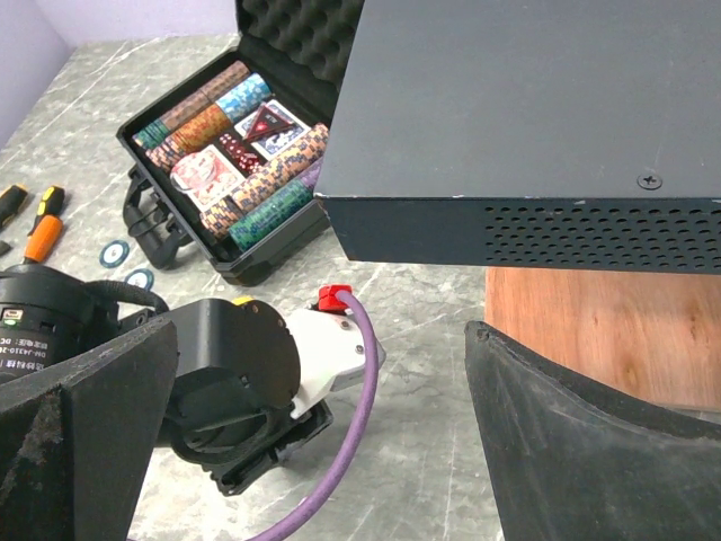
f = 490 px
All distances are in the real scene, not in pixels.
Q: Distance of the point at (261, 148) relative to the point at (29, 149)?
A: Approximately 44.2 centimeters.
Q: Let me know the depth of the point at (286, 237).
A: Looks like 51.2 centimeters.
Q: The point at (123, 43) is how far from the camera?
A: That's 85.0 centimeters.
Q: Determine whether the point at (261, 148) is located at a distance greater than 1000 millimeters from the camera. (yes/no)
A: No.
